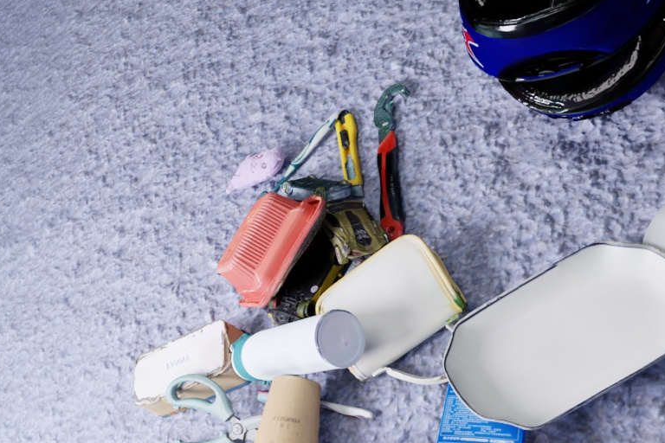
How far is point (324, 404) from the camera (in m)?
0.987
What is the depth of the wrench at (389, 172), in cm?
110.6
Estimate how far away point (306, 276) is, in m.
1.050
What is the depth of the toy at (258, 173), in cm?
122.9
